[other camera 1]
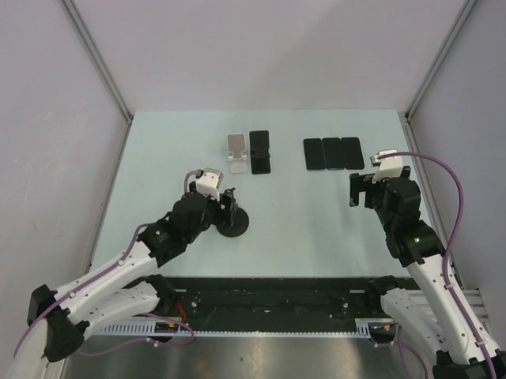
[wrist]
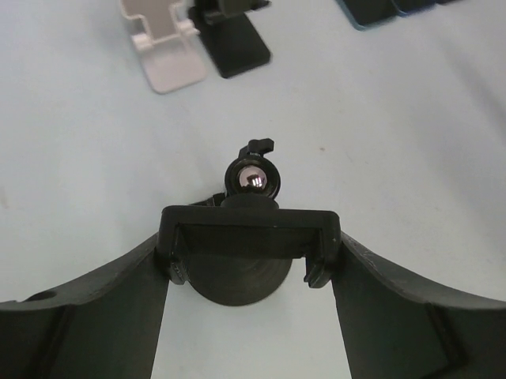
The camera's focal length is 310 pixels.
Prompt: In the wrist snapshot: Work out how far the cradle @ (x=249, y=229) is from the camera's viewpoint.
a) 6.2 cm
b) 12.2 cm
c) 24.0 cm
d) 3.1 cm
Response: b)

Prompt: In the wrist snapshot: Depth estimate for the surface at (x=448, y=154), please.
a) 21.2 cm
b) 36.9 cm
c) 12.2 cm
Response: b)

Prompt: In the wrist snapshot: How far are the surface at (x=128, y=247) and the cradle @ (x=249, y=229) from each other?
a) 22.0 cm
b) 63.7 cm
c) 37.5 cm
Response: a)

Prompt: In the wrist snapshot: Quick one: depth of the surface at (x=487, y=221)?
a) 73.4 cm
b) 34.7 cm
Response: b)

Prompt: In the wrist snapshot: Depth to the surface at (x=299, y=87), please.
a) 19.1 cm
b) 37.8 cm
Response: b)

